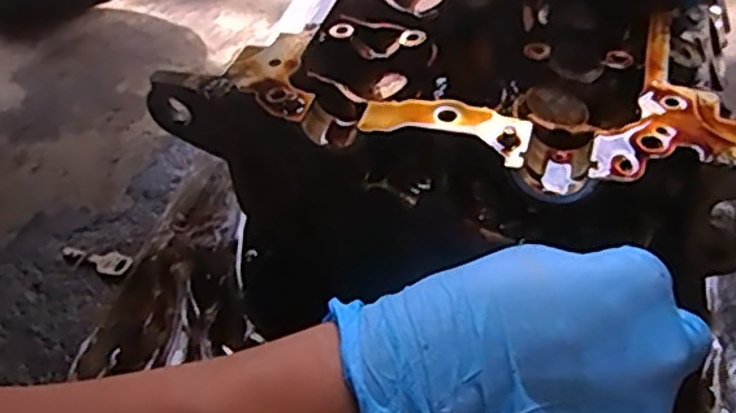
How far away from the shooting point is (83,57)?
586 mm

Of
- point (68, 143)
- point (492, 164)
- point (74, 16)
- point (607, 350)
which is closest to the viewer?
point (607, 350)

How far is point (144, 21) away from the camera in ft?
2.04

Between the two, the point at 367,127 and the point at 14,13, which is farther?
the point at 14,13

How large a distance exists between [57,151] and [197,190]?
114 millimetres

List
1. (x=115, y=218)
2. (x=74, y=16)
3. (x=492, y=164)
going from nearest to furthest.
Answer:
(x=492, y=164)
(x=115, y=218)
(x=74, y=16)

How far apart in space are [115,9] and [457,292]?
1.664 feet

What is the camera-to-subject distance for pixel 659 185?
31.7 cm

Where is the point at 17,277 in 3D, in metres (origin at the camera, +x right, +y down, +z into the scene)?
(-0.201, 0.041, 0.430)

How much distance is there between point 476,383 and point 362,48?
212 mm

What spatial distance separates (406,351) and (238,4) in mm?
476

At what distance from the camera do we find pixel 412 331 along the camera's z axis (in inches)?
9.00

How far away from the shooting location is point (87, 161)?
1.636 feet

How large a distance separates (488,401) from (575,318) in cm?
3.7

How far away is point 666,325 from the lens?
23.4cm

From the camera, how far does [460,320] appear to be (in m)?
0.23

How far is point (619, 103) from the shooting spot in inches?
13.69

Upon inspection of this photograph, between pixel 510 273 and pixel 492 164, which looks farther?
pixel 492 164

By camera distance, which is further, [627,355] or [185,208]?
[185,208]

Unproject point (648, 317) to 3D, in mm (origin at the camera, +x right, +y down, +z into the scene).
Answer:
(87, 34, 231)

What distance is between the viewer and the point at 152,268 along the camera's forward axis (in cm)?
42.7

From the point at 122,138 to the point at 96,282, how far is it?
125 mm

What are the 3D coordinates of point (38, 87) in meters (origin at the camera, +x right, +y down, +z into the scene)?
(-0.248, -0.089, 0.562)
